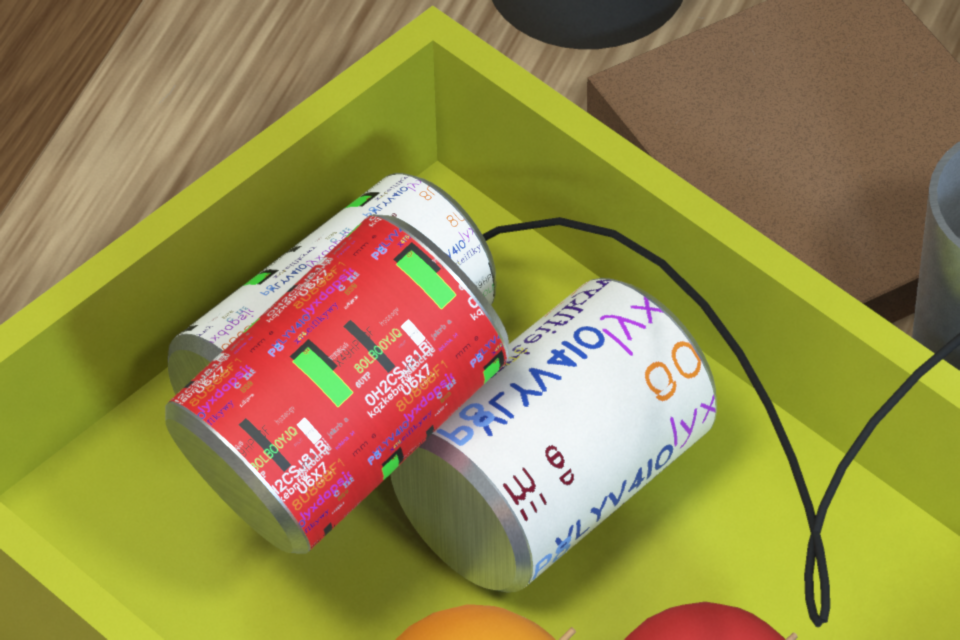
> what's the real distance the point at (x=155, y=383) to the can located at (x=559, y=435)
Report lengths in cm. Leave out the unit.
19
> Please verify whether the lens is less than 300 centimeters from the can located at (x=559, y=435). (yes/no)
yes
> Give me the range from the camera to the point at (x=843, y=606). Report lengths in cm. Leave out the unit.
142
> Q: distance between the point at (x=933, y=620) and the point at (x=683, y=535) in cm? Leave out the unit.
10
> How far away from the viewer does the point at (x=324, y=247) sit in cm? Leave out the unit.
145
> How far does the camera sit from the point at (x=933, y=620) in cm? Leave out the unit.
141
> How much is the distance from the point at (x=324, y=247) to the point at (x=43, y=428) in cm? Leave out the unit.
13
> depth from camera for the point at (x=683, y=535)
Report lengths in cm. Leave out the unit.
144
